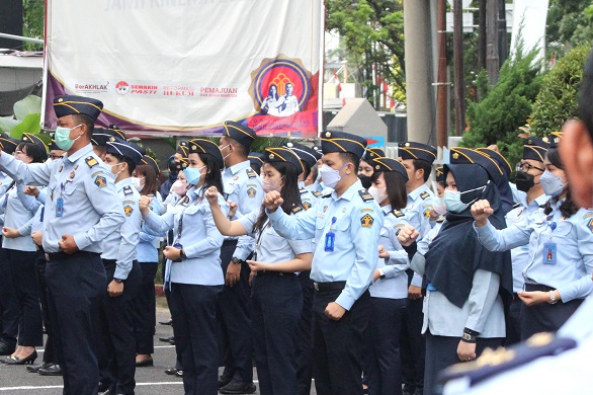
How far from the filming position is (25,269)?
11.8 m

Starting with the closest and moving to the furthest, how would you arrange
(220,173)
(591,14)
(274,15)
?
(220,173)
(274,15)
(591,14)

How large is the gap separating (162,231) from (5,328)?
8.25 feet

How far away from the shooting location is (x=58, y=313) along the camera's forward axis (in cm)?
800

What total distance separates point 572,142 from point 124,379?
8.58m

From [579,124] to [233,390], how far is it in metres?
9.44

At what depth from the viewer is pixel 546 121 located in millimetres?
13568

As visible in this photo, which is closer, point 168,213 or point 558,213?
point 558,213

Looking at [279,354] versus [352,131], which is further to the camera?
[352,131]

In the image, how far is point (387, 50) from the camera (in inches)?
1887

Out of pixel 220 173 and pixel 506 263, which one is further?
pixel 220 173

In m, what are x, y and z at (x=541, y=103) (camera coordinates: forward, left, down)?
(13.78, -2.68, -1.02)

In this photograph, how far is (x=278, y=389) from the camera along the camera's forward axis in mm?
8162

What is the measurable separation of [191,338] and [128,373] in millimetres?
797

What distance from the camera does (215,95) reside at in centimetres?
1853

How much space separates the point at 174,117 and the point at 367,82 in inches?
1300

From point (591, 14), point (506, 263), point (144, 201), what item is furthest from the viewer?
point (591, 14)

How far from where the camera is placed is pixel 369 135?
78.5 feet

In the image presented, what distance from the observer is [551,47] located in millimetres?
34522

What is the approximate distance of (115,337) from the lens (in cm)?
970

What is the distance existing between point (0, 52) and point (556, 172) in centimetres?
1745

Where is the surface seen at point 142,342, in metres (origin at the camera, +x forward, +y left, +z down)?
(12.28, 1.54, 1.45)

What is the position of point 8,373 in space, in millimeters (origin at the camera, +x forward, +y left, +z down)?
(10927, 2581, 1575)
